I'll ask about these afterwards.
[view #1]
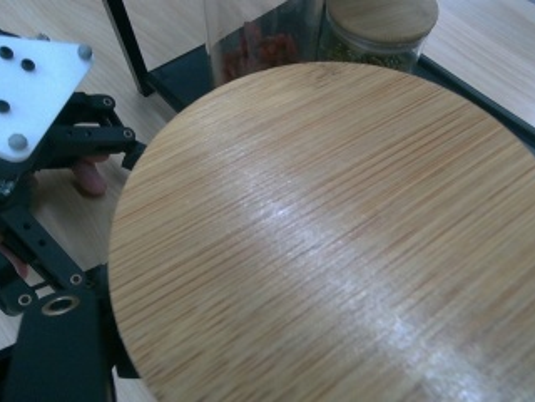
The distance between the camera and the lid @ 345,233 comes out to 6.5 centimeters.
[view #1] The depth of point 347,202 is 6.8 centimeters.
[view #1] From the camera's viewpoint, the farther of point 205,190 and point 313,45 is point 313,45.
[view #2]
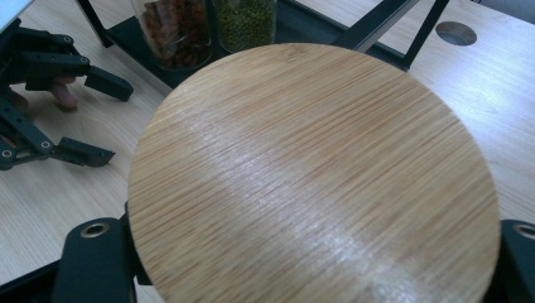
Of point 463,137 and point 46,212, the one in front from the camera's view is point 463,137.
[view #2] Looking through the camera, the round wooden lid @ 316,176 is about 6.5 centimeters away.
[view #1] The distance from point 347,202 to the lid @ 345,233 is 0.7 centimeters.
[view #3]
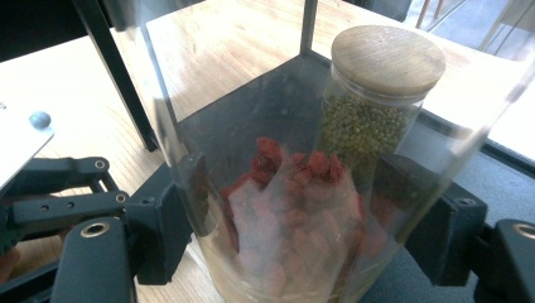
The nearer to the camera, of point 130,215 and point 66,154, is point 130,215.
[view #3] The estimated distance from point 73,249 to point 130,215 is 1.4 centimeters.
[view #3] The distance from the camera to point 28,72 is 31.4 centimeters.
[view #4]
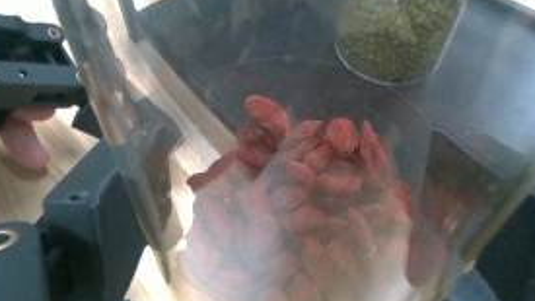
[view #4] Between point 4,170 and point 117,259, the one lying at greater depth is point 4,170.
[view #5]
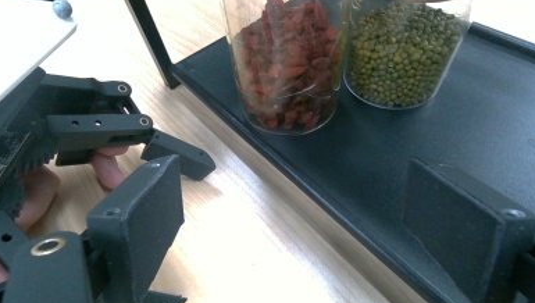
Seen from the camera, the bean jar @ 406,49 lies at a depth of 16.3 centimeters.
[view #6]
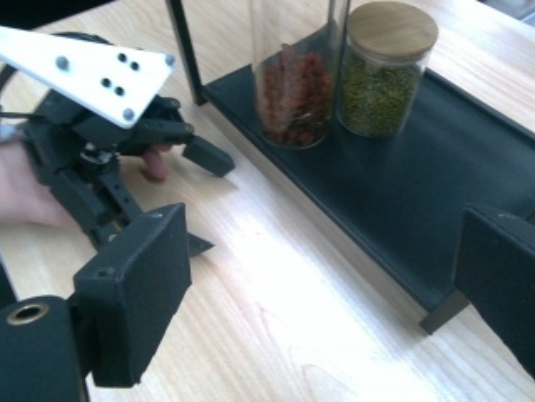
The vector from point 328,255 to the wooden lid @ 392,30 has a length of 17.1 centimeters.
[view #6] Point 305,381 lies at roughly 22.3 centimeters from the camera.
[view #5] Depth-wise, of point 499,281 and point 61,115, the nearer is point 499,281.
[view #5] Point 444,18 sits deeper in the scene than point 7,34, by 6.2 centimeters.
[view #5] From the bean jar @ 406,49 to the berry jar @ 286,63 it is 6.8 centimeters.
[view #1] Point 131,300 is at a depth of 6.2 centimeters.
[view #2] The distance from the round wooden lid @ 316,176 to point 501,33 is 43.0 centimeters.
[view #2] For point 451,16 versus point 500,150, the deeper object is point 451,16.
